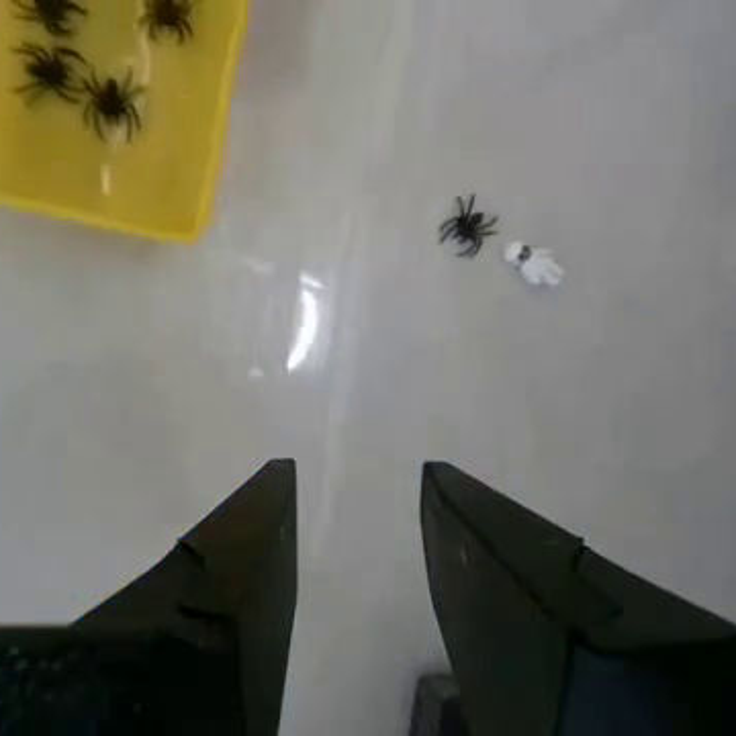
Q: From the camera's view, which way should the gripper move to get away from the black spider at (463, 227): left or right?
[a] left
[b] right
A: [a] left
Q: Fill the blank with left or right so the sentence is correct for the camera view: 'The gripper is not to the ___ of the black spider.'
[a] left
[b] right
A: [b] right
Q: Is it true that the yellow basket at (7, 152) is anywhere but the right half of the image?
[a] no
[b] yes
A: [b] yes
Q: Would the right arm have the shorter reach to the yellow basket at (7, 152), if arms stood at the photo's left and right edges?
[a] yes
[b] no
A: [b] no
